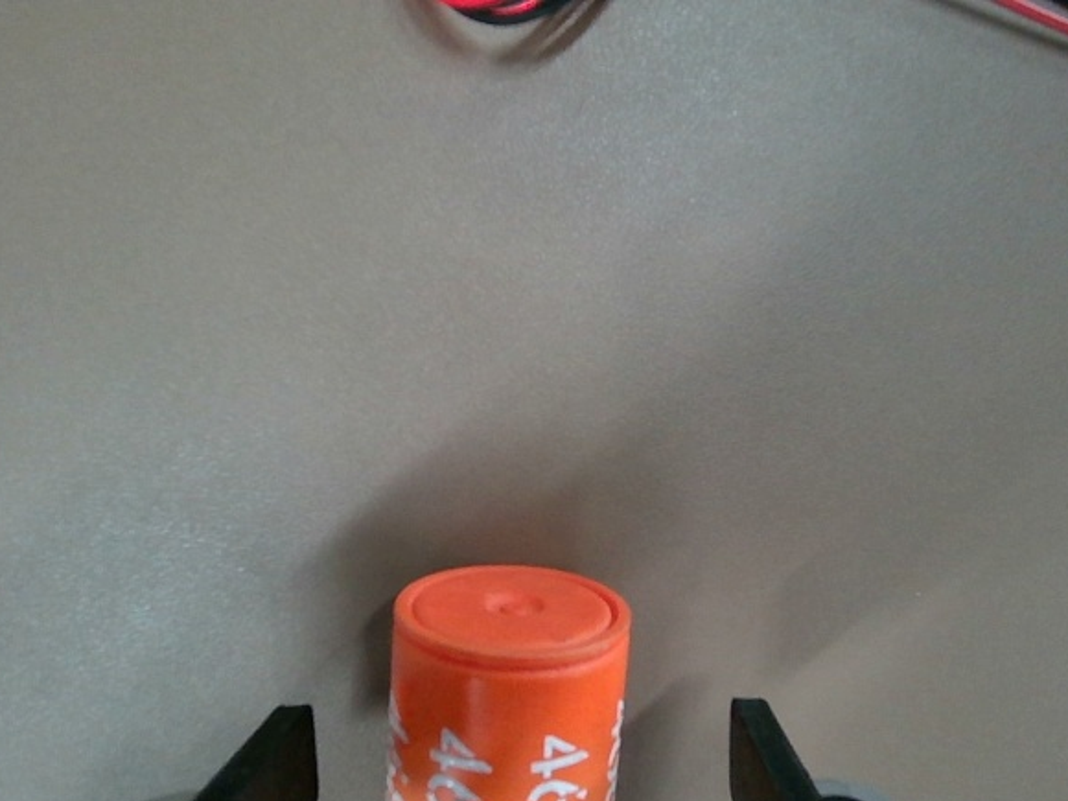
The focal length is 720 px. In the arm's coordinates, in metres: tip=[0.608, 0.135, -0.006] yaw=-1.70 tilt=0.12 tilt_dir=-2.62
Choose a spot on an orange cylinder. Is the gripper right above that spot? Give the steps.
Orange cylinder: at (507, 728)
Spot straight below the gripper: (526, 719)
Offset right in the image ≈ -0.004 m
Offset up in the image ≈ 0.021 m
Image right, in the arm's axes = (cos(yaw), sin(yaw)) = (cos(-1.70), sin(-1.70)) = (-0.129, -0.992)
Image up, in the arm's axes = (-sin(yaw), cos(yaw)) = (0.992, -0.129)
Move = offset right × image right + offset up × image up = -0.004 × (-0.129, -0.992) + 0.021 × (0.992, -0.129) = (0.021, 0.001) m
New position = tip + move = (0.608, 0.135) + (0.021, 0.001) = (0.629, 0.136) m
Length of the move = √(0.021² + 0.001²) = 0.021 m
Lined up (within 0.02 m)? 0.021 ≥ 0.02, so no
